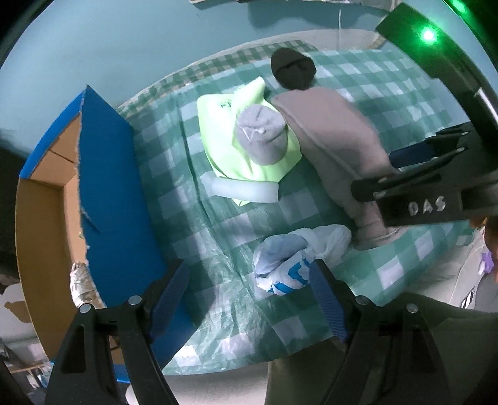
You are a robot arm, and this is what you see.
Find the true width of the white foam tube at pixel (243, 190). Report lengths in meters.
0.020 meters

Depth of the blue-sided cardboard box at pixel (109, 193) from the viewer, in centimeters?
14.0 centimeters

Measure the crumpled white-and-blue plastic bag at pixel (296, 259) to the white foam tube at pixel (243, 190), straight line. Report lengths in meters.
0.086 meters

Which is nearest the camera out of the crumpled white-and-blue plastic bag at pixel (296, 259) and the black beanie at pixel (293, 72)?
the crumpled white-and-blue plastic bag

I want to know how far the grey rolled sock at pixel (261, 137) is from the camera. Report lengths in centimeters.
16.8 centimeters

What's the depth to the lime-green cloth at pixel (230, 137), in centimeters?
20.8 centimeters

